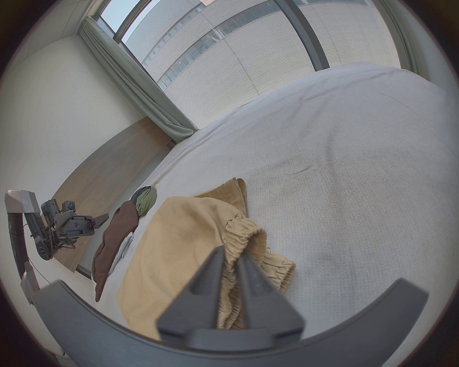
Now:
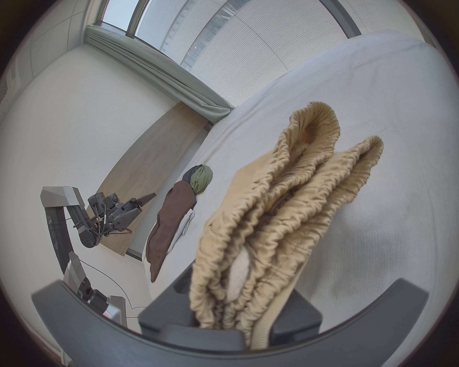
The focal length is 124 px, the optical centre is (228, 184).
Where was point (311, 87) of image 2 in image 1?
[258, 119]
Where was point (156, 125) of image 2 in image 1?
[118, 137]
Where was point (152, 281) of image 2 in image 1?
[96, 300]
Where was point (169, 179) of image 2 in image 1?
[123, 196]
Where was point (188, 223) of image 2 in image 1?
[127, 247]
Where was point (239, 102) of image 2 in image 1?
[204, 124]
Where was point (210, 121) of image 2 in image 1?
[173, 139]
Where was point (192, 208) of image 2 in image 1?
[133, 232]
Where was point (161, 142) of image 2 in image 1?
[120, 156]
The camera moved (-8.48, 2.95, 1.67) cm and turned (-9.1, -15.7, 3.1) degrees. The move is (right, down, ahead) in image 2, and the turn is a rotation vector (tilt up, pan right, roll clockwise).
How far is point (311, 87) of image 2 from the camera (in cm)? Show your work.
Same point in image 1: (258, 119)
Lens distortion: too large to triangulate
Depth ≈ 29.1 cm
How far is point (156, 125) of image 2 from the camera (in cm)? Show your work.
Same point in image 1: (118, 137)
Lens distortion: too large to triangulate
Depth ≈ 96.5 cm
